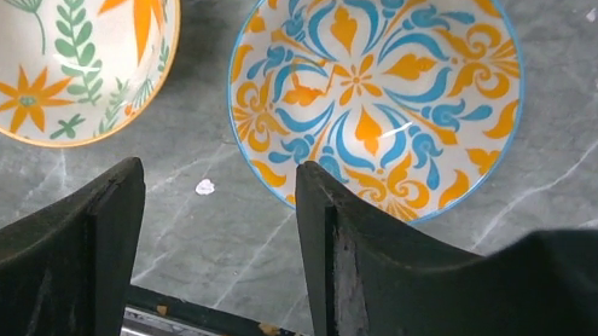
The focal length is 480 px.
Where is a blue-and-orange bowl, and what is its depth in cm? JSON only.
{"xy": [376, 81], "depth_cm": 24.0}
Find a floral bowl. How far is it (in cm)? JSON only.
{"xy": [48, 6], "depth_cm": 25.6}
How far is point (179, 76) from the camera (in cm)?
26.4
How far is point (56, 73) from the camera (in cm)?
25.7
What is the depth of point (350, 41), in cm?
23.8
